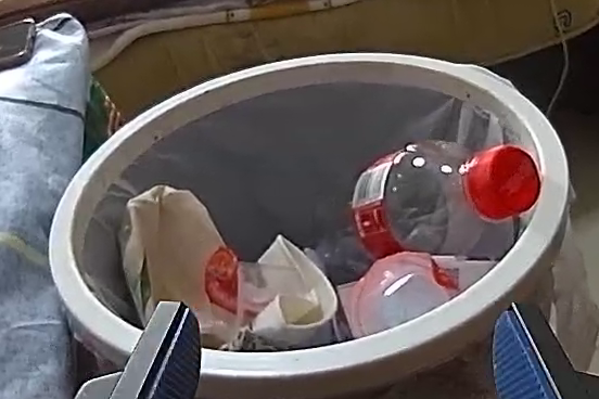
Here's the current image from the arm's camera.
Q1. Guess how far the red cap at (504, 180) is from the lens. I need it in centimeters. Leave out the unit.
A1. 26.5

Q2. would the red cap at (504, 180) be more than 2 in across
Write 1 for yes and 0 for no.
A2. 0

